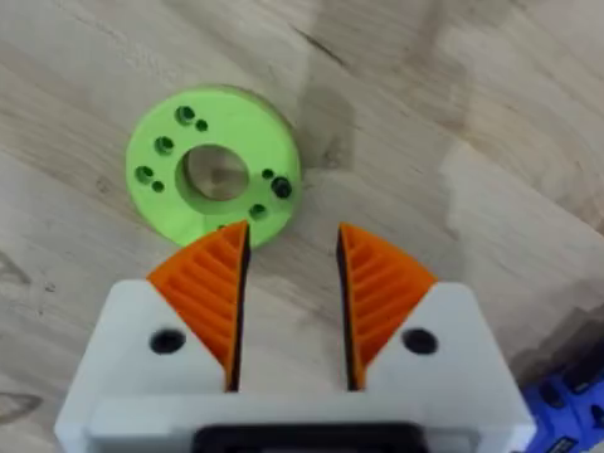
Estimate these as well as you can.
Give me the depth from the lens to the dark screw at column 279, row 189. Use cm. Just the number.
22.9
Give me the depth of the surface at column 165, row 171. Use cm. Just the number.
22.7
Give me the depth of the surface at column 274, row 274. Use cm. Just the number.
27.7
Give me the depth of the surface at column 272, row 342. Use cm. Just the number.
30.1
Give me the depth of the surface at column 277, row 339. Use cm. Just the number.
29.9
